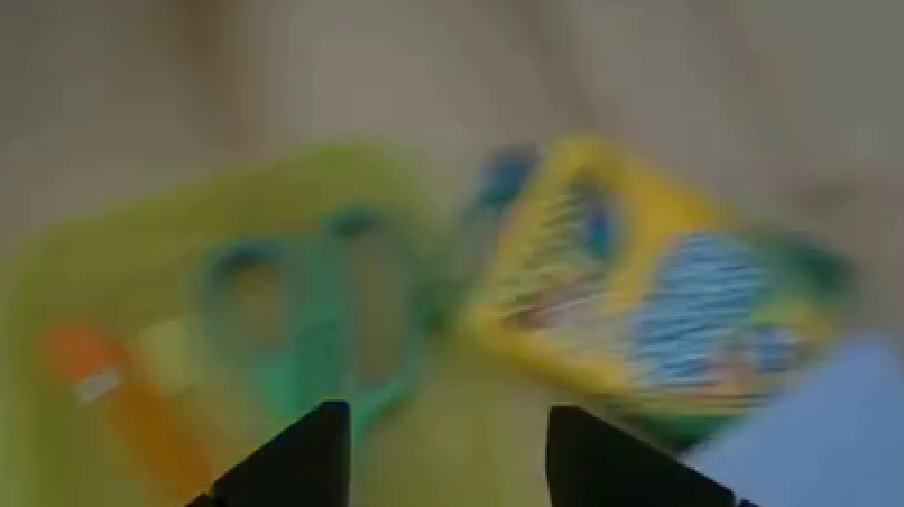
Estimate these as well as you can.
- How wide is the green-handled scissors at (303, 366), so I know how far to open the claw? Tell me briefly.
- 6.6 centimeters, roughly.
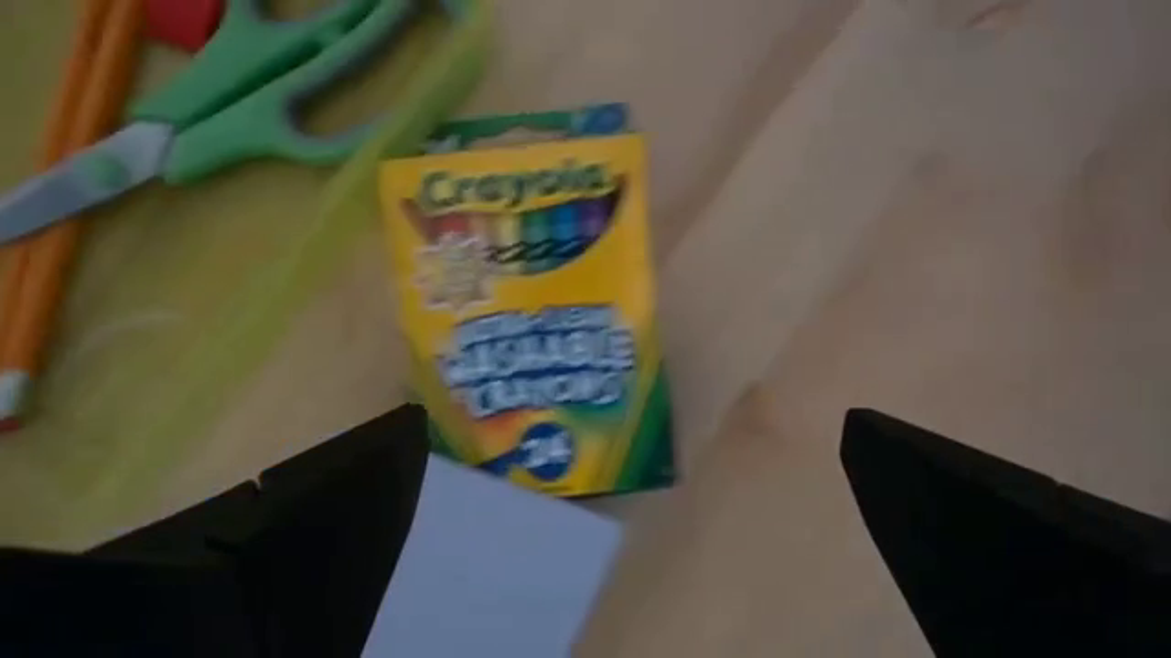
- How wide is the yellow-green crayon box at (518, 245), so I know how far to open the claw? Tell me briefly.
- 6.9 centimeters, roughly.
